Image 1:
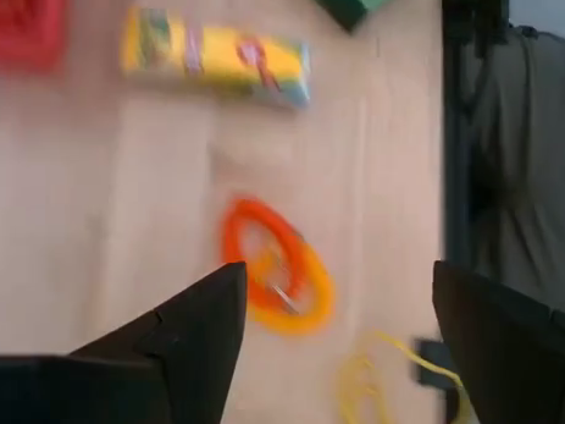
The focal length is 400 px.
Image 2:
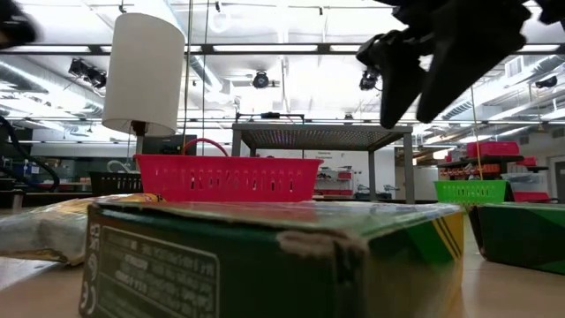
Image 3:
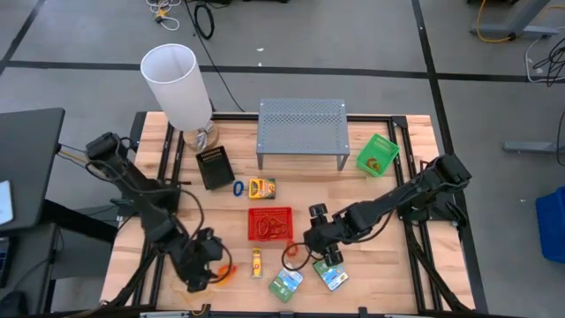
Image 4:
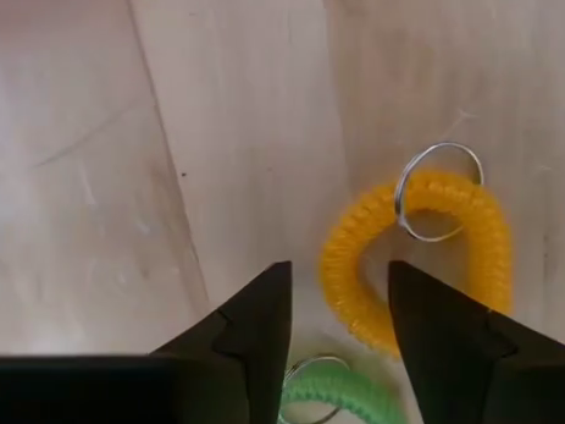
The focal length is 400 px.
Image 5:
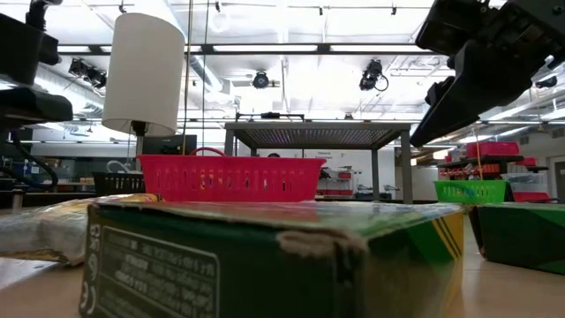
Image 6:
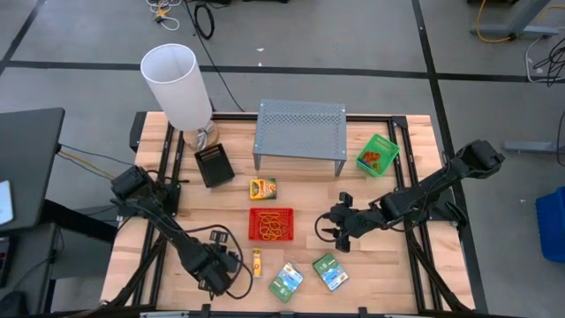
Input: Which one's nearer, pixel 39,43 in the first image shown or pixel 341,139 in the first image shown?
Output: pixel 39,43 in the first image shown
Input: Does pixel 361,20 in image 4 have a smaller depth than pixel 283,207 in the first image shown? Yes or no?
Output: yes
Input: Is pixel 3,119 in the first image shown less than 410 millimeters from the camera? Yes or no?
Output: yes
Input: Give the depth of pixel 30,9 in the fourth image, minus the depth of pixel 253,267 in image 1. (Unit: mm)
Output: -107 millimeters
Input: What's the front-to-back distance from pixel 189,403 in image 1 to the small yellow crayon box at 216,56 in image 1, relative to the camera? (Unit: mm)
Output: 123 millimeters
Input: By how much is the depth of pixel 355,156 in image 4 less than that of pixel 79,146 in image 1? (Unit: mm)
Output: 100 millimeters
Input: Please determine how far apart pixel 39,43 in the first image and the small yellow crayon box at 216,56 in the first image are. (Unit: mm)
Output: 78 millimeters
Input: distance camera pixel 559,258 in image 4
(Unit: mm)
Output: 95 millimeters
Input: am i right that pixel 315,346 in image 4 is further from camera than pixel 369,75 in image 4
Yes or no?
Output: yes
